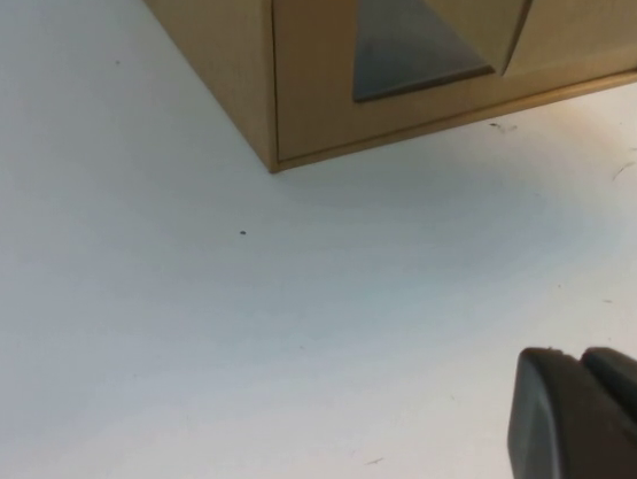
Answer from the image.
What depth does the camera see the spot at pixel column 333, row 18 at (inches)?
Around 14.0 in.
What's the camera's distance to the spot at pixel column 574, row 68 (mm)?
455 mm or so.
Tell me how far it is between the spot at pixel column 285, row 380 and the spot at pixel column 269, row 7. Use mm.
They're about 175 mm apart.
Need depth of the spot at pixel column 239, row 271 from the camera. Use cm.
About 33.8 cm.
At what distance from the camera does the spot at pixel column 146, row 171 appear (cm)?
The spot at pixel column 146, row 171 sits about 40.8 cm away.
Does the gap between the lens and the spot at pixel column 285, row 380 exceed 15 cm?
Yep.
